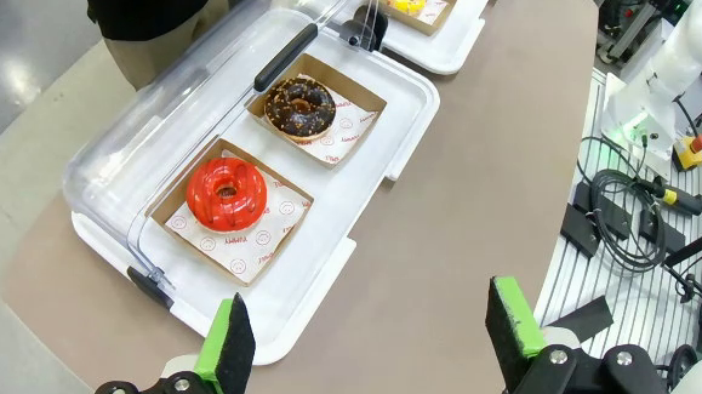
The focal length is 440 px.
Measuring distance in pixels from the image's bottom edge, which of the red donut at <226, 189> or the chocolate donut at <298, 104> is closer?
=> The red donut.
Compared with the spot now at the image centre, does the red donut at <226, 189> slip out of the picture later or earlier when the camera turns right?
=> Earlier.
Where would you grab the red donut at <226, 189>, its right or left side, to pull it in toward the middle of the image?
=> Right.
